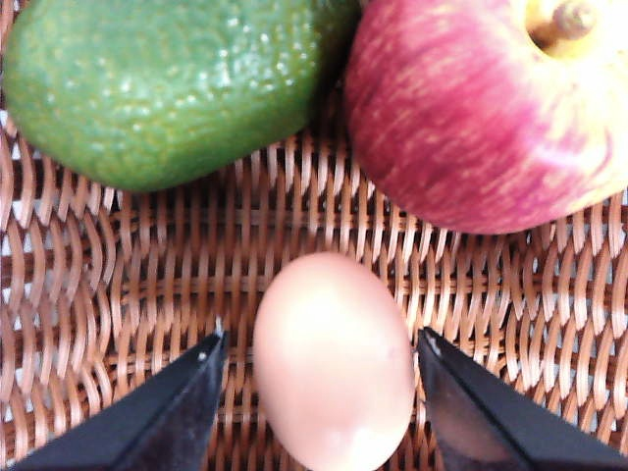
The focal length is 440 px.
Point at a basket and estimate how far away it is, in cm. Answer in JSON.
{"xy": [116, 279], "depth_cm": 13.7}
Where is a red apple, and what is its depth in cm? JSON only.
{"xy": [487, 105], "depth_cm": 7.4}
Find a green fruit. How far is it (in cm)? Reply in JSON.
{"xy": [144, 93], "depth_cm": 8.6}
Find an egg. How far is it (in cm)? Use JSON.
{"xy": [335, 370], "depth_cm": 10.7}
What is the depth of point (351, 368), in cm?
10.7
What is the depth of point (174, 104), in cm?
8.8
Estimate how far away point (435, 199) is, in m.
0.091
